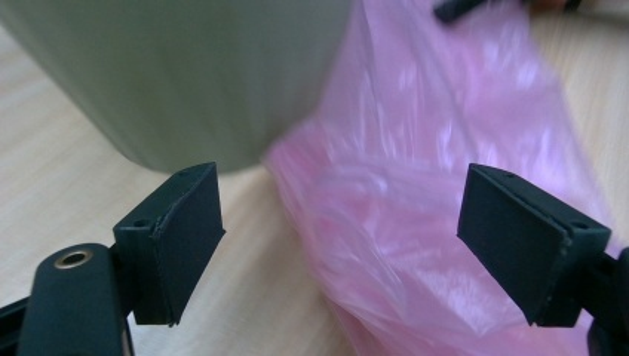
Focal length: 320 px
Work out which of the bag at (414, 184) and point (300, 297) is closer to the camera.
point (300, 297)
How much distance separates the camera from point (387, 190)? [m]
around 0.176 m
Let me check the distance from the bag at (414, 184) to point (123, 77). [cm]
around 14.8 cm
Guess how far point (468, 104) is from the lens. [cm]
around 22.6 cm
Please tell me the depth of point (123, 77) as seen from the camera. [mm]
around 127 mm
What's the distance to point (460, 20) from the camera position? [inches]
around 11.0 in
